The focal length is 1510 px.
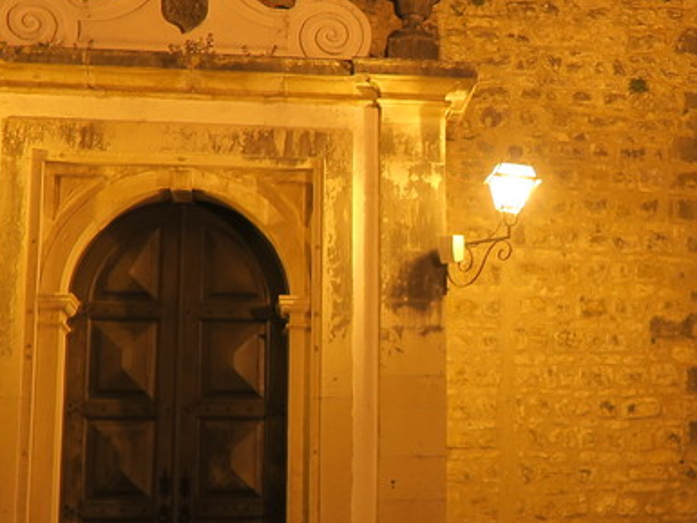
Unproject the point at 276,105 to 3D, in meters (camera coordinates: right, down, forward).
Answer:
(-0.46, -1.02, 10.07)

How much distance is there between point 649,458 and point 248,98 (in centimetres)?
406

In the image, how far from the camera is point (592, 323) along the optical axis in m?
11.4

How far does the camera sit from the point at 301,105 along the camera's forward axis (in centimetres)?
1009

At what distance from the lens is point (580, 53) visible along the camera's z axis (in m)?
11.7

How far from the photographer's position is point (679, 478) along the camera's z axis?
1125cm

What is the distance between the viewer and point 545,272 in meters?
11.4

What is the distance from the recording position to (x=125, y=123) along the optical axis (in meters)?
10.0

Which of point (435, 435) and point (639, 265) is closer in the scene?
point (435, 435)

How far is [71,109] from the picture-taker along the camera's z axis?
10.00 m

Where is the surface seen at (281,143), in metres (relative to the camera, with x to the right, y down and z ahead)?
(-0.42, -0.77, 10.05)

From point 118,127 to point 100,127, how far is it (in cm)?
11

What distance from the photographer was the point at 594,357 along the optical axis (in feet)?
37.3

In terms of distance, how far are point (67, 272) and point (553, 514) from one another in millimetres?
3929

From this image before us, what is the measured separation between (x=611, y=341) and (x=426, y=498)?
2547 millimetres

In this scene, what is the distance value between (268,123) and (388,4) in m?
2.11

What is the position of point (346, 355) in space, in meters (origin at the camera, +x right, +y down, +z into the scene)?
(0.00, 0.60, 9.77)

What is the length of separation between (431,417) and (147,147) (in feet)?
8.30

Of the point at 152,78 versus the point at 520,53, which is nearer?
the point at 152,78

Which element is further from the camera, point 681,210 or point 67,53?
point 681,210

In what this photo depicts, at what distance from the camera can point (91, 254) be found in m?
10.2
